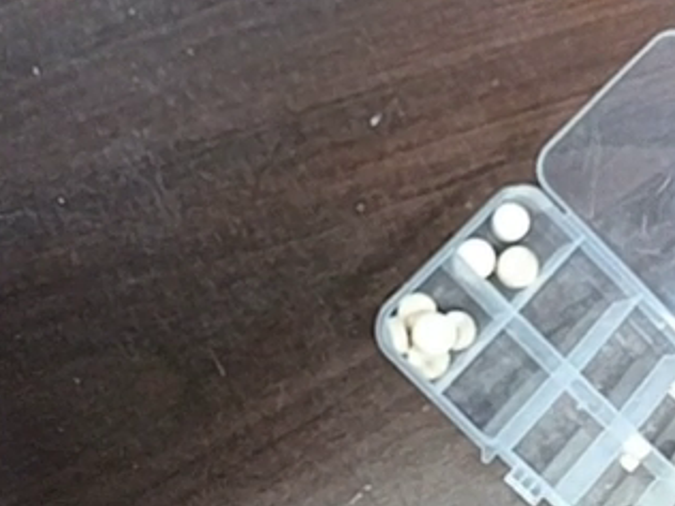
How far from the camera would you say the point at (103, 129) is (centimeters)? 21.7 cm.
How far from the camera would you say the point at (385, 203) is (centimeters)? 21.8 cm.
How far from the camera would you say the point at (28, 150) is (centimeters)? 21.4 cm.
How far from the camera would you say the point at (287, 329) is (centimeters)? 20.9 cm.
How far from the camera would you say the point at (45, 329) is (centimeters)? 20.5 cm.
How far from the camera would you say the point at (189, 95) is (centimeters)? 22.1 cm.
